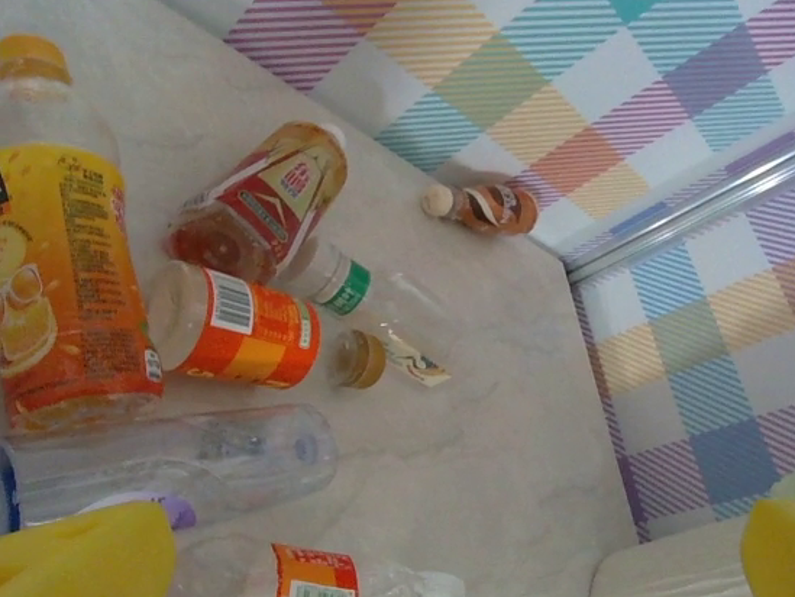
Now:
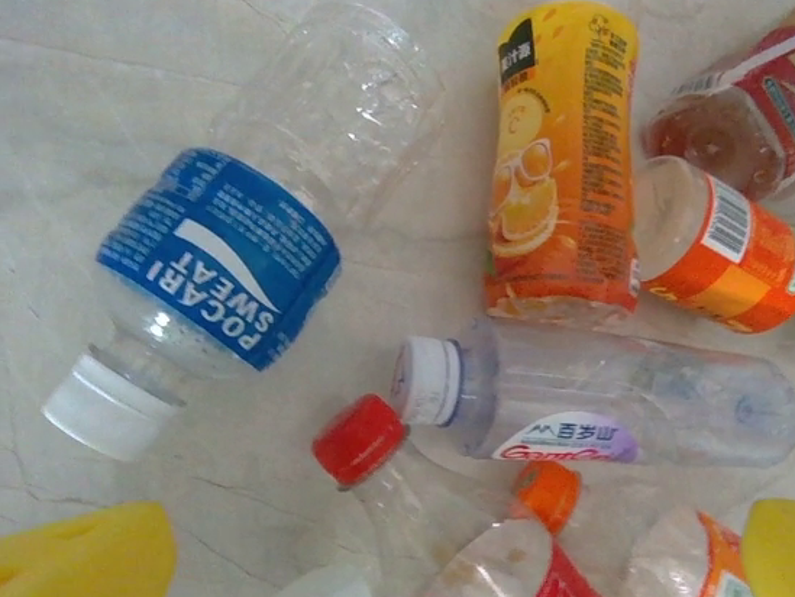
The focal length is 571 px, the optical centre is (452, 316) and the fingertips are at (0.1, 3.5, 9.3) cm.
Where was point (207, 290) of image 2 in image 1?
out of view
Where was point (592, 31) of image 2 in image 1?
[63, 168]
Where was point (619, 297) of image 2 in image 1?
[137, 385]
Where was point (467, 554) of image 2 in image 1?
out of view
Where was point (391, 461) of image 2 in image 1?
out of view
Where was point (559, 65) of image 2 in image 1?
[34, 199]
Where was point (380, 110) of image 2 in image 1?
out of view
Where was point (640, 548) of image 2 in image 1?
[216, 594]
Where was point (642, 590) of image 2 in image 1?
out of view
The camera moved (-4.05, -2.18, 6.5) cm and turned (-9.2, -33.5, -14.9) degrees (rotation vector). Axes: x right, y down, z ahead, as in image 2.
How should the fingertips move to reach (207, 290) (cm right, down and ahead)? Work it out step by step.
Same point in image 1: out of view, so can't triangulate
Depth by eye ≈ 15.4 cm
Right of the camera = (x - centre x) * depth / focal length = (207 - 452) * 15.4 / 571 = -6.6 cm
Down from the camera = (y - centre y) * depth / focal length = (290 - 316) * 15.4 / 571 = -0.7 cm
From the fingertips = (right, down, depth) - fingertips = (-6.6, -0.7, 15.4) - (0.1, 3.5, 9.3) = (-6.7, -4.2, 6.1) cm
Would closing now pinch that exact spot? no
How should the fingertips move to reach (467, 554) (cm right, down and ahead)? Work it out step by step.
Same point in image 1: out of view, so can't triangulate
Depth by eye ≈ 19.6 cm
Right of the camera = (x - centre x) * depth / focal length = (467 - 452) * 19.6 / 571 = 0.5 cm
Down from the camera = (y - centre y) * depth / focal length = (554 - 316) * 19.6 / 571 = 8.2 cm
From the fingertips = (right, down, depth) - fingertips = (0.5, 8.2, 19.6) - (0.1, 3.5, 9.3) = (0.4, 4.7, 10.3) cm
Would closing now pinch that exact spot? no
